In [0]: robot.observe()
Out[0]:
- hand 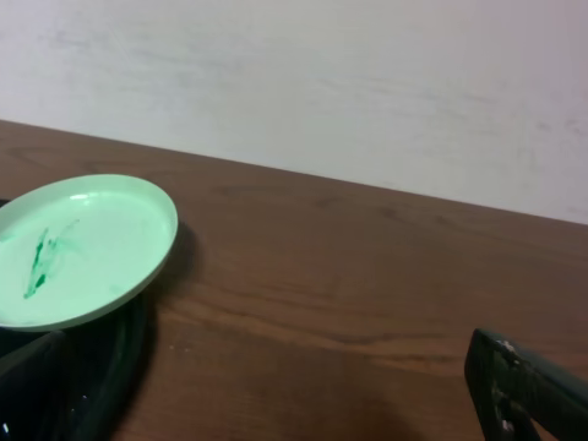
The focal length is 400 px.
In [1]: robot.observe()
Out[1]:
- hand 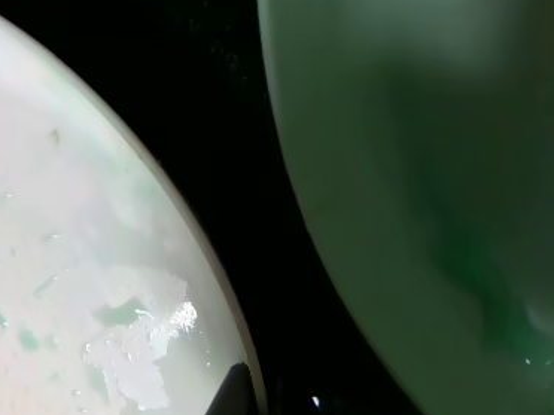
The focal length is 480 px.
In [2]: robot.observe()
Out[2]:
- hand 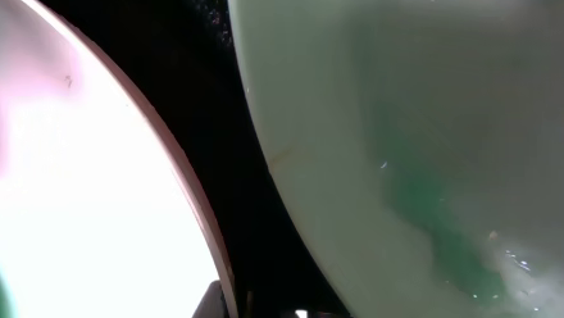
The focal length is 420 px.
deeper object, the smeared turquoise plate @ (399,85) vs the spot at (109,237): The spot at (109,237).
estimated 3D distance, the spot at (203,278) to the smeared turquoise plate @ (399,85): 0.061 metres.
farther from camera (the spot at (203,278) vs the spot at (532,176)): The spot at (203,278).
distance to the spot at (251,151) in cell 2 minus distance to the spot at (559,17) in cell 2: 0.024 metres.
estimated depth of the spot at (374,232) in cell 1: 0.084 metres.
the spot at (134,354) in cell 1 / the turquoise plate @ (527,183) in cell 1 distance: 0.080 metres.
